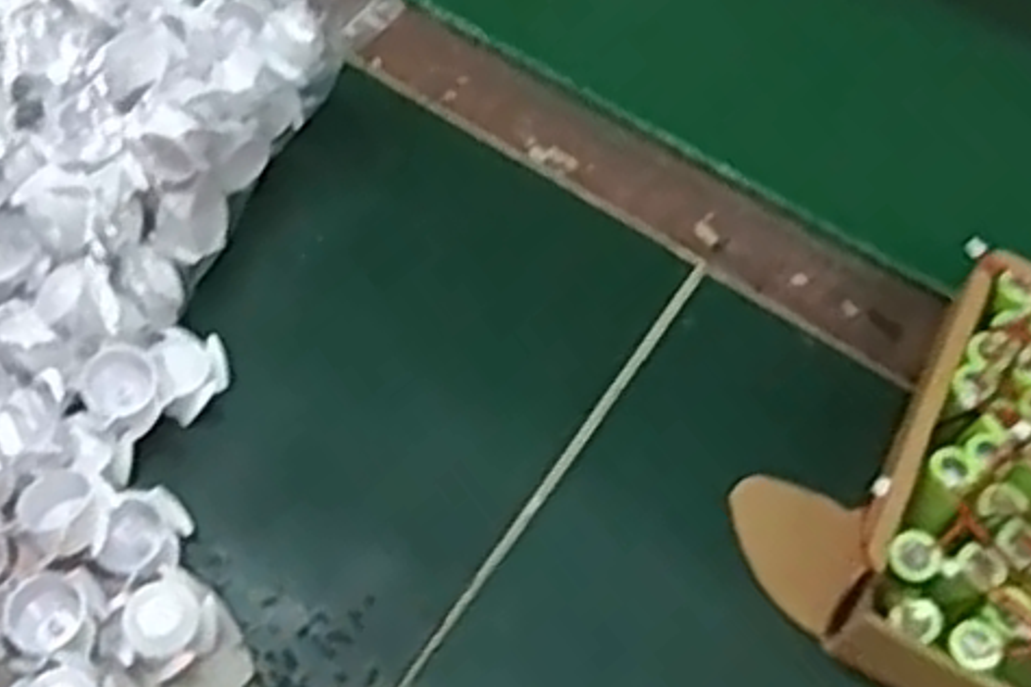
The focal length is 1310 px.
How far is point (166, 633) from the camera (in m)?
0.412
